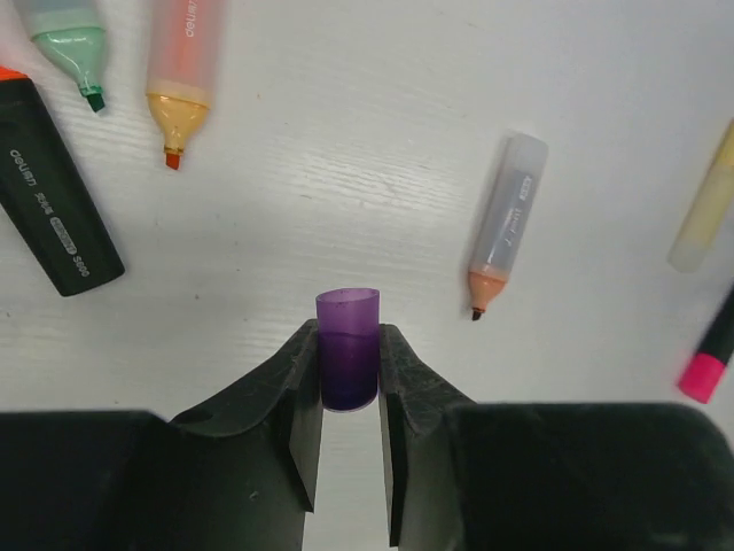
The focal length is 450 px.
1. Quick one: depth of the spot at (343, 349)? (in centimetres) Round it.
Roughly 13 cm.
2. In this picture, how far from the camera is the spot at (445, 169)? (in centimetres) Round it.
Roughly 23 cm.
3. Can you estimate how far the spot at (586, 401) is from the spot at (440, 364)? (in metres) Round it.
Roughly 0.13 m.
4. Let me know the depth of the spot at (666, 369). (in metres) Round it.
Roughly 0.34 m.
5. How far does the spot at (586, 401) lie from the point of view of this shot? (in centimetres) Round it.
Roughly 31 cm.
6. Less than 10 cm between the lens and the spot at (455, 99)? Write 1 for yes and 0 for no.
0
